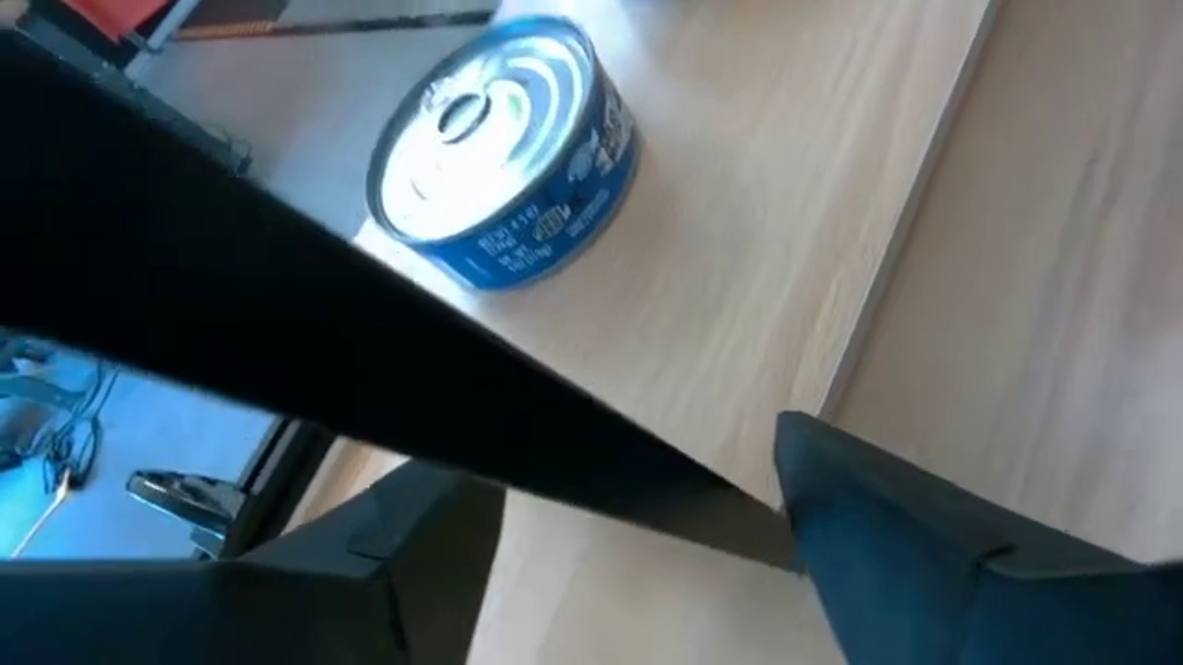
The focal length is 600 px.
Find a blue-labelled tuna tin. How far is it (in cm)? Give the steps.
Position in the image: (503, 165)
Edges: (416, 250), (600, 66)
Apparent size = sqrt((600 - 416)^2 + (250 - 66)^2) = 260 px
Actual size: about 7.9 cm
Distance from the camera = focal length * actual size / apparent size = 600 * 7.9 / 260 = 18.2 cm
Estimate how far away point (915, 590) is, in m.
0.07
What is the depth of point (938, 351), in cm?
16.6
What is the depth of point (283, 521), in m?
0.26
